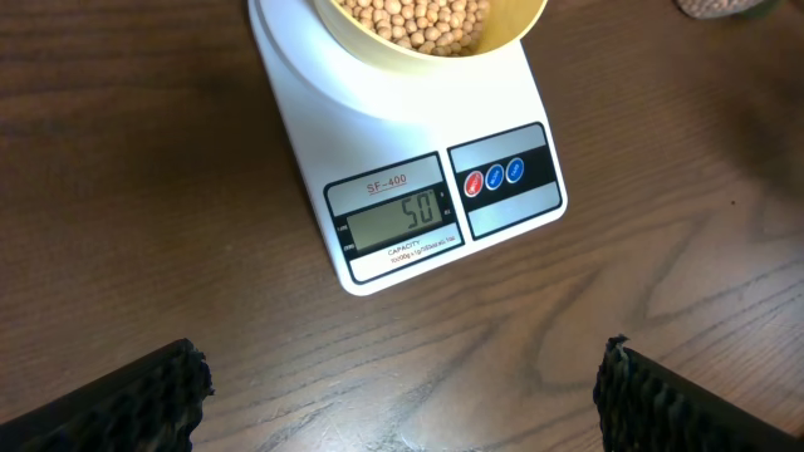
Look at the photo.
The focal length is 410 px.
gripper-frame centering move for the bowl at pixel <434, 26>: right 1.5 cm, up 7.2 cm
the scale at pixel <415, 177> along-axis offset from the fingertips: 14.2 cm
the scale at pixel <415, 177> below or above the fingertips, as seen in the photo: above
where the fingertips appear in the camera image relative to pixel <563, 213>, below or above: below
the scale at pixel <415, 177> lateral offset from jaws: right 0.6 cm
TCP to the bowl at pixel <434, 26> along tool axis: 15.4 cm
